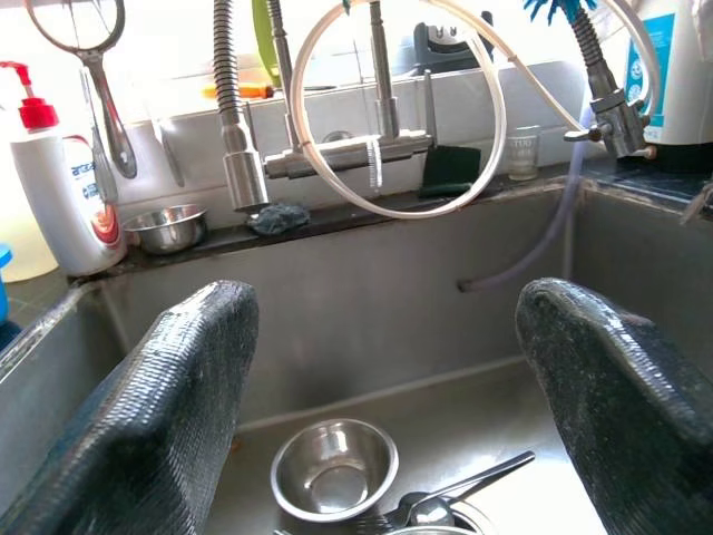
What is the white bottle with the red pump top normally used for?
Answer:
Dispensing liquid, such as soap
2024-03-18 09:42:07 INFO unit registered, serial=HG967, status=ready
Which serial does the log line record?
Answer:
HG967
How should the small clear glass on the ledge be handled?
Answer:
Gently, so it doesn't break
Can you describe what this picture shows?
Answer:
Two dark, textured gripper fingers reach into a stainless steel sink holding a metal bowl and some cutlery, with faucets, hoses and bottles along the back.
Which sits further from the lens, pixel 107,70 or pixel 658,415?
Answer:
Pixel 107,70.
